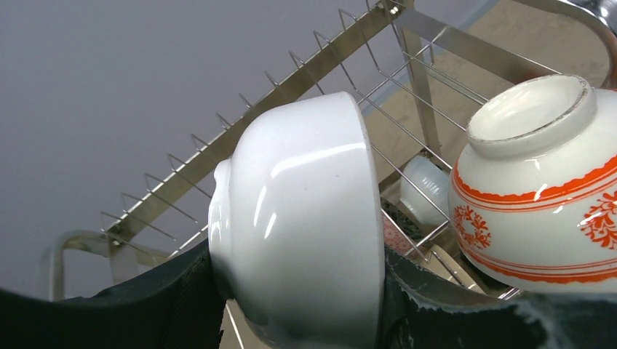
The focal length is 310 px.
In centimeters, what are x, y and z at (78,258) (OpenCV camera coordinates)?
(-44.0, 15.2, 58.1)

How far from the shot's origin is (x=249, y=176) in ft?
0.330

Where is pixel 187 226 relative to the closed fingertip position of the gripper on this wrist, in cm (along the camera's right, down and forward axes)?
(-25.8, 7.8, 50.9)

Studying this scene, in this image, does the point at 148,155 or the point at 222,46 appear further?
the point at 148,155

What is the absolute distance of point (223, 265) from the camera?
0.107 meters

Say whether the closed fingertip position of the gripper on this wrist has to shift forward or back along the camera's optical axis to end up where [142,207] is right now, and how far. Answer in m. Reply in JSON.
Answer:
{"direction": "forward", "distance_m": 0.161}

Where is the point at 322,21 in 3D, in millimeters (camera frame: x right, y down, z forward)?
(17, -280, 558)

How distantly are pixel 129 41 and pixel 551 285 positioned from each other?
520 millimetres

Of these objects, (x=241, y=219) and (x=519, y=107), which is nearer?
(x=241, y=219)

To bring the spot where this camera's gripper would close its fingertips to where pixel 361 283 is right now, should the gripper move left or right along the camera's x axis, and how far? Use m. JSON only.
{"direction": "right", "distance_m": 0.022}

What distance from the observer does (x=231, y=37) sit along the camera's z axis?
0.495m

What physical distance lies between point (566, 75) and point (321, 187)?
0.127m

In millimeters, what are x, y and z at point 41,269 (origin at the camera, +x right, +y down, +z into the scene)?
(-213, 72, 242)

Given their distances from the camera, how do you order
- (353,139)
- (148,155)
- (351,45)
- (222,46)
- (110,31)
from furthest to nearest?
(148,155), (222,46), (110,31), (351,45), (353,139)

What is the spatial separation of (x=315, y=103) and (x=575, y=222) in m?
0.106

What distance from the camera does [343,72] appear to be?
0.643m

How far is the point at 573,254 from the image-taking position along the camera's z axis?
0.385ft

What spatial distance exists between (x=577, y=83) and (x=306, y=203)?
126 mm

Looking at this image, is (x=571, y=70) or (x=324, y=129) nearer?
(x=324, y=129)

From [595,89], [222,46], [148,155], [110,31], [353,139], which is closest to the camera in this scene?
[353,139]

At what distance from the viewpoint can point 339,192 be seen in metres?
0.092

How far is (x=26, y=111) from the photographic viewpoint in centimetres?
41.4

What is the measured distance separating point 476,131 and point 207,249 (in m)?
0.131

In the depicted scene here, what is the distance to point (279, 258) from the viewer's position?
0.094 metres

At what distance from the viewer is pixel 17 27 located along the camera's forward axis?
36.5cm

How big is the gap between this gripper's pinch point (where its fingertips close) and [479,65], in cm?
20.3

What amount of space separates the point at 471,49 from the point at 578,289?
0.188 metres
